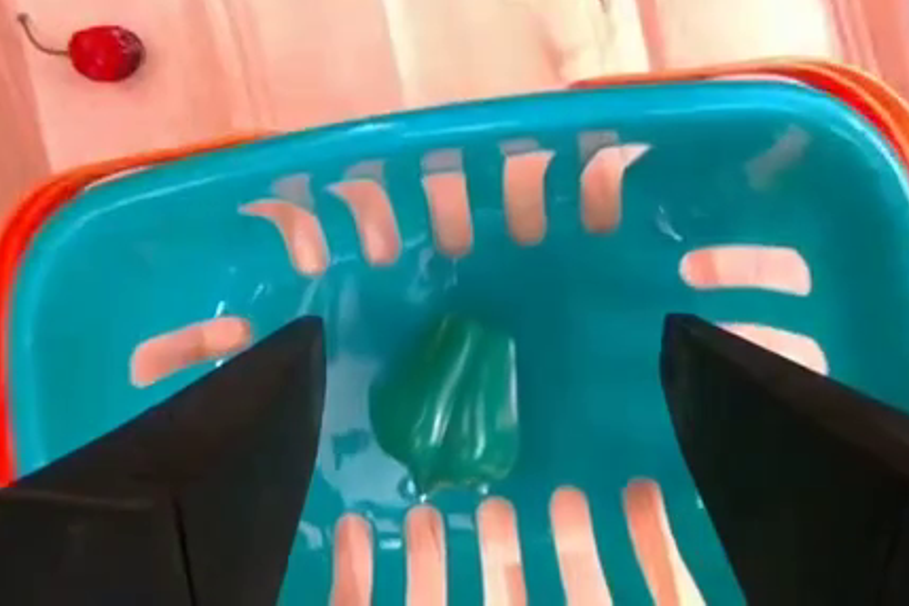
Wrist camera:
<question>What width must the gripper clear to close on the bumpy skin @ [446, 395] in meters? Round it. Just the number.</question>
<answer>0.05</answer>
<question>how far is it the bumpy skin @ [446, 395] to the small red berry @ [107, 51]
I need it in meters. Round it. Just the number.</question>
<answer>0.17</answer>
